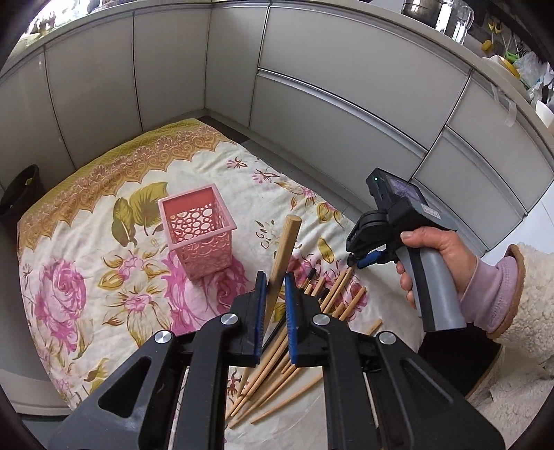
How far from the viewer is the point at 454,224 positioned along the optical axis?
0.188 meters

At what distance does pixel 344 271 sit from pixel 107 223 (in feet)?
1.397

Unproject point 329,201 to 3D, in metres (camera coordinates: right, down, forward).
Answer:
(0.222, -0.107, 0.892)

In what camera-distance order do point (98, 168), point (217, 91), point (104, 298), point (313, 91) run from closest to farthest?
point (104, 298)
point (98, 168)
point (313, 91)
point (217, 91)

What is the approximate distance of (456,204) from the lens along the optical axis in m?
0.522

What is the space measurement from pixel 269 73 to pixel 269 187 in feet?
2.010

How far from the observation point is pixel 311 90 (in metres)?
0.655

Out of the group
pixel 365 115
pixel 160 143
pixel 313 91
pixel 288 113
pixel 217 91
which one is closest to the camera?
pixel 160 143

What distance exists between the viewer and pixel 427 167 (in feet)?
1.774

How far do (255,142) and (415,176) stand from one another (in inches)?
30.91

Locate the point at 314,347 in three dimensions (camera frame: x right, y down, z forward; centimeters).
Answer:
(1.4, 4.4, 6.8)

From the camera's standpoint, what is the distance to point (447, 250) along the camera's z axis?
15.9 cm

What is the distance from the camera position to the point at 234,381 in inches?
8.27

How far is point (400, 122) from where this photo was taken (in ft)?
1.724

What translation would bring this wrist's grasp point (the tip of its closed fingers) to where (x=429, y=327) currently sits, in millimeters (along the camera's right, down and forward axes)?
(131, 52, 3)

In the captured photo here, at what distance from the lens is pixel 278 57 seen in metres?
0.635

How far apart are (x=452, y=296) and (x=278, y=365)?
0.216 metres

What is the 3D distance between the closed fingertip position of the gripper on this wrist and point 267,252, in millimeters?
203

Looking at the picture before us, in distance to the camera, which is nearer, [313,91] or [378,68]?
[378,68]

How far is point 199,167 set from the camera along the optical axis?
1.380ft

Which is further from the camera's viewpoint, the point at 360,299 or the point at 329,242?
the point at 329,242

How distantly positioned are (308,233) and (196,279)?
0.199m

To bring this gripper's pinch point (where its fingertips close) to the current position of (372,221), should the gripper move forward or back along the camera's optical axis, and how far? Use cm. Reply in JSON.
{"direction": "forward", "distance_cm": 8.3}

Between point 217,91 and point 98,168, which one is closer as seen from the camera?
point 98,168

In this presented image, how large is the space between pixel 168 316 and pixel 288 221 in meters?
0.231

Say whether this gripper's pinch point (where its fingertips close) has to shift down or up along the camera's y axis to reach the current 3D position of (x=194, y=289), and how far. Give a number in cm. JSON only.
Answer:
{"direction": "down", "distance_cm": 5.4}

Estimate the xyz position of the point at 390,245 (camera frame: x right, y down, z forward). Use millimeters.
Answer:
(129, 22, 219)
